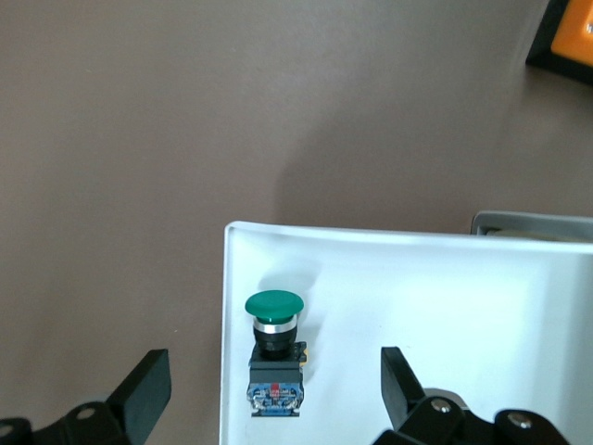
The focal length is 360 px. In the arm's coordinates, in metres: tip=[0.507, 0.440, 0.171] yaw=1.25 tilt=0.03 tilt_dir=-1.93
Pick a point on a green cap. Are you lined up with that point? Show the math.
Green cap: pixel (272, 306)
Where the gripper would land: (284, 304)
Gap right in the image: about -0.007 m
Gap up in the image: about -0.001 m
Image right, in the arm's axes = (cos(yaw), sin(yaw)) = (cos(1.25), sin(1.25)) = (0.315, 0.949)
Image up, in the arm's axes = (-sin(yaw), cos(yaw)) = (-0.949, 0.315)
Move = gap right * image right + gap up * image up = -0.007 * (0.315, 0.949) + (-0.001) * (-0.949, 0.315) = (-0.001, -0.007) m
New position = tip + move = (0.507, 0.440) + (-0.001, -0.007) = (0.506, 0.433) m
Distance to move = sqrt((-0.001)^2 + (-0.007)^2) = 0.007 m
Lined up (within 0.02 m)? 0.007 < 0.02, so yes
